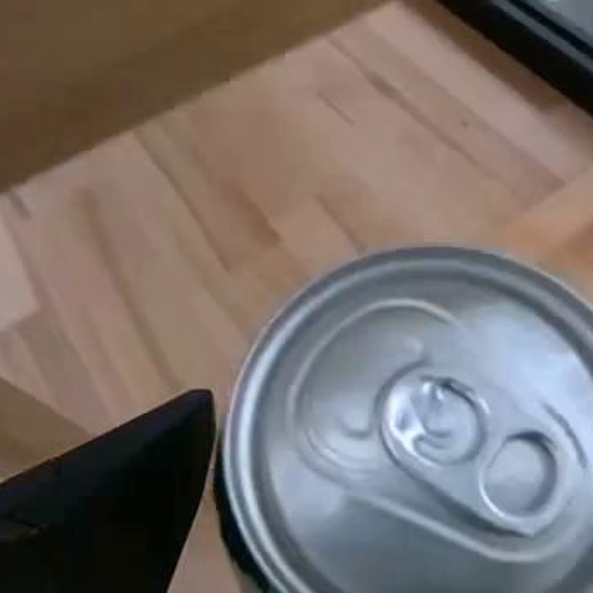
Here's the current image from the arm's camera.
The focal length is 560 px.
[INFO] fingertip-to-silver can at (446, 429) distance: 41 mm.
